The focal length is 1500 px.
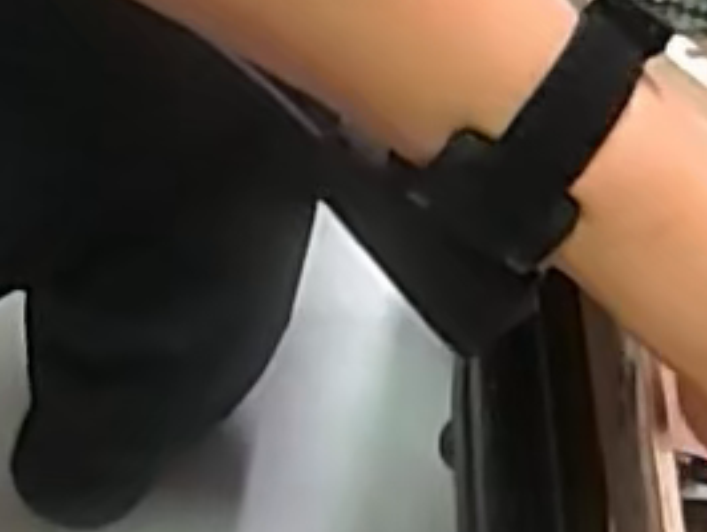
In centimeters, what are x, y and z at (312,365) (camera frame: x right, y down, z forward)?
(-2.7, 6.4, 97.8)

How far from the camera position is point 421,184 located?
417 millimetres

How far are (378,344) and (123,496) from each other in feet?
0.66

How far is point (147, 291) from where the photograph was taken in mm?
598

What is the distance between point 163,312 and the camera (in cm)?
63.0

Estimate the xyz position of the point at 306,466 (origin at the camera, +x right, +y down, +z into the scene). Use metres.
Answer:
(-0.030, 0.126, 0.955)

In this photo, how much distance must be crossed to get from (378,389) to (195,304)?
362 millimetres

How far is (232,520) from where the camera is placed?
943 millimetres

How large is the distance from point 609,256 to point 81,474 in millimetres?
560

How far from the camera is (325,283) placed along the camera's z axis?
0.99 metres

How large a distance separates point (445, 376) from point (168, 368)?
29.0cm

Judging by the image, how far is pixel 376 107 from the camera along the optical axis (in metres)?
0.35

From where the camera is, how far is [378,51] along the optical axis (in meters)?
0.34

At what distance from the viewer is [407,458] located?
95.6cm

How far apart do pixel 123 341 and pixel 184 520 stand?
301 millimetres

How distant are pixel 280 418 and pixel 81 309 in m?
0.35

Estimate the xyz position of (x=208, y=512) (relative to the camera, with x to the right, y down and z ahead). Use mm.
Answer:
(-91, 154, 948)

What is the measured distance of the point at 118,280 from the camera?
0.58 metres
